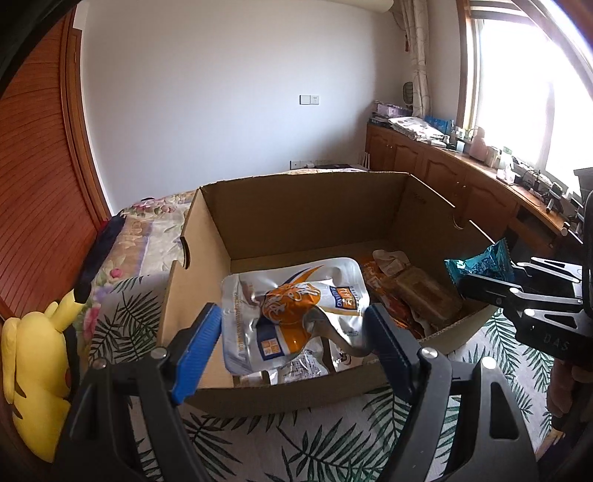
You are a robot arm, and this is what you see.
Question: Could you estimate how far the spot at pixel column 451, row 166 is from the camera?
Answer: I'd estimate 112.5 cm.

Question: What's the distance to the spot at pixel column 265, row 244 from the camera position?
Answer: 32.9 cm.

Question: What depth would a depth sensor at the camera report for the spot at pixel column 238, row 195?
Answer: Roughly 27.5 cm from the viewpoint.

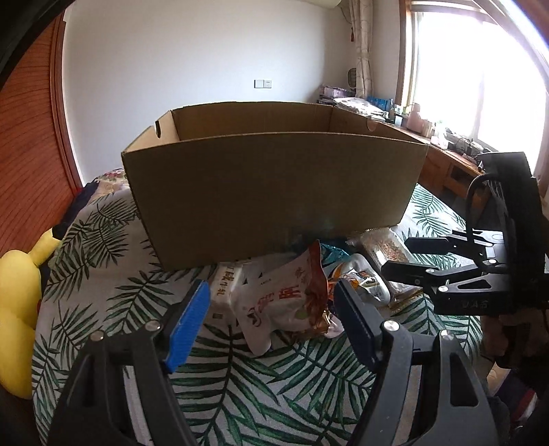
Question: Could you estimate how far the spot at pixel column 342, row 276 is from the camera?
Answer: I'd estimate 18.1 cm.

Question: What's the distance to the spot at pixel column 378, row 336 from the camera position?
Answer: 6.6 cm.

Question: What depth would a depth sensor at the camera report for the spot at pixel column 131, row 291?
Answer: Roughly 16.2 cm from the viewpoint.

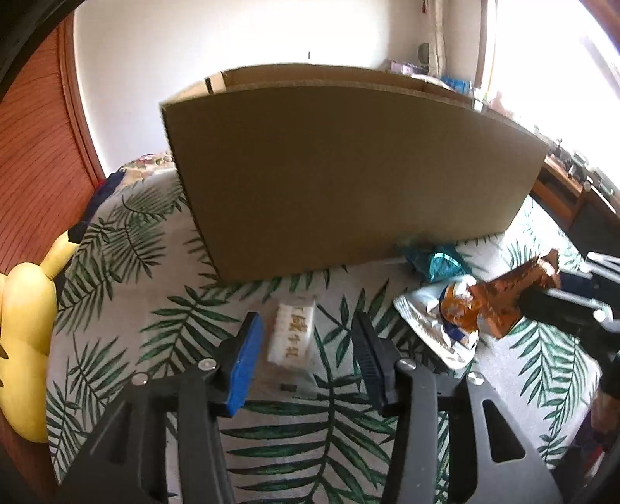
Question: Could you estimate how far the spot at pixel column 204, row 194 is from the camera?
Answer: I'd estimate 9.9 cm.

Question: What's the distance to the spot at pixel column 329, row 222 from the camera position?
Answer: 13.2 cm.

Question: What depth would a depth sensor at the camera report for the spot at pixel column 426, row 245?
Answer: Roughly 17.7 cm from the viewpoint.

